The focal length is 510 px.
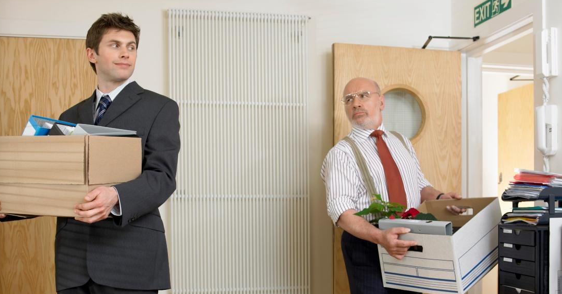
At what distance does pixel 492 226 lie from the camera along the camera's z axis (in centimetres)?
176

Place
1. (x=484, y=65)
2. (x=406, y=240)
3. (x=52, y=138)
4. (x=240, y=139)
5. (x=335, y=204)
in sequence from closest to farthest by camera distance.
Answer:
(x=52, y=138) < (x=406, y=240) < (x=335, y=204) < (x=240, y=139) < (x=484, y=65)

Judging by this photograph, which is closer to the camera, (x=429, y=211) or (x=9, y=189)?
(x=9, y=189)

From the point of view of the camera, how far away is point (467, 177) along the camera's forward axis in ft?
11.1

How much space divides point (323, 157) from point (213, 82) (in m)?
0.84

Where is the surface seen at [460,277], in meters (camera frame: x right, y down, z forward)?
(0.55, 0.40, 1.57)

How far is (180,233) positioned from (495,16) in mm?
2245

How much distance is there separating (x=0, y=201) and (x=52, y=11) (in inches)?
73.8

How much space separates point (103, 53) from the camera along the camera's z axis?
162 cm

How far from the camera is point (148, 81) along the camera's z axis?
3.07 meters

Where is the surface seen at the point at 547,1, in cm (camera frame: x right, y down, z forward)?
(130, -71, 248)

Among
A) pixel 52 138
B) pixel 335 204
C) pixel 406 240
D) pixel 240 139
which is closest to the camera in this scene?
pixel 52 138

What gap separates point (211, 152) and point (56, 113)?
0.94 m

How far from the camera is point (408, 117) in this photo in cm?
328

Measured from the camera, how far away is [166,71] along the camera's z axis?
308cm

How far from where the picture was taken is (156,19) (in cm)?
310

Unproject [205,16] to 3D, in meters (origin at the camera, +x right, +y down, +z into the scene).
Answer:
(-0.46, -0.79, 3.08)

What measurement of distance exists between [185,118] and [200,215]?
0.59m

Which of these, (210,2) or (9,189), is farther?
(210,2)

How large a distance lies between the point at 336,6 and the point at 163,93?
1.25 m

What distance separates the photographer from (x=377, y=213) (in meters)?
1.89

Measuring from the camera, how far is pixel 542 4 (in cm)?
249

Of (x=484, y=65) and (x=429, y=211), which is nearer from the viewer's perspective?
(x=429, y=211)
